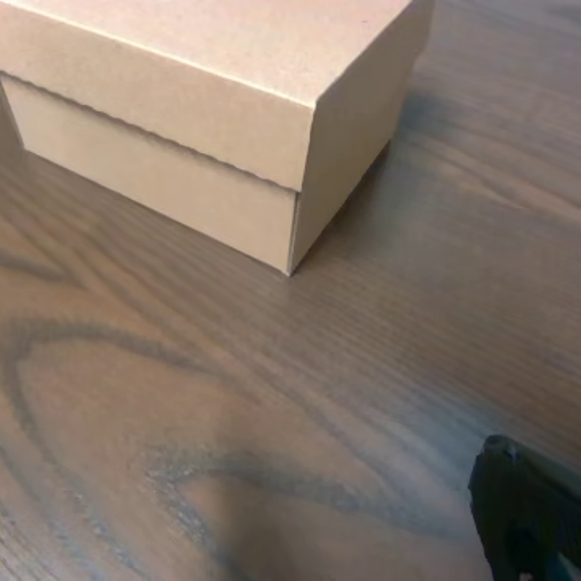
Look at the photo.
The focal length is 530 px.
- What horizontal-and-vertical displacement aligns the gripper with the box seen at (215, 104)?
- Right: 0 mm / up: 52 mm
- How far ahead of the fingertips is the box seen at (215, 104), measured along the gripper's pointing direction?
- Approximately 142 mm
